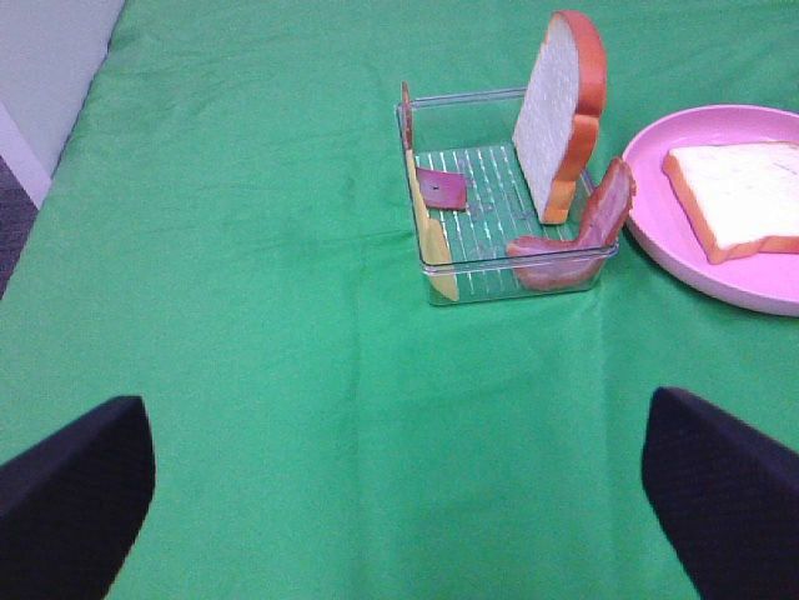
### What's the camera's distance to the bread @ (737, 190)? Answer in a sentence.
I'd say 18.4 inches.

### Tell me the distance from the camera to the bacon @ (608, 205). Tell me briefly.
Estimated at 16.3 inches.

